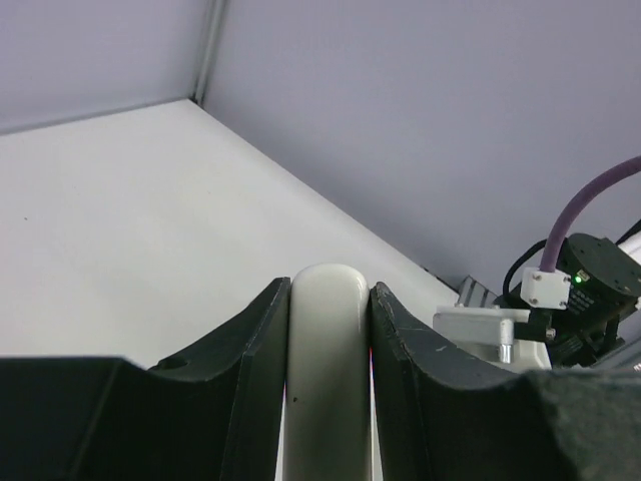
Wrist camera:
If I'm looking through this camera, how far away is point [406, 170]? 29.8 in
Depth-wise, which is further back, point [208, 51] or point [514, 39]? Point [208, 51]
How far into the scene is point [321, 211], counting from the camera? 29.7 in
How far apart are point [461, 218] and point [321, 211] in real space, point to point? 10.6 in
